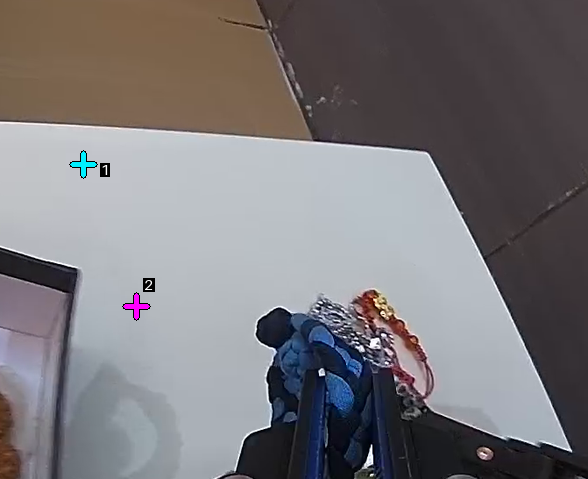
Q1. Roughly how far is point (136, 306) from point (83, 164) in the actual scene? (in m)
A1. 0.080 metres

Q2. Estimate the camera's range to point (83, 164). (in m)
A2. 0.260 metres

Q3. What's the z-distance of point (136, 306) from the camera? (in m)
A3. 0.238 metres

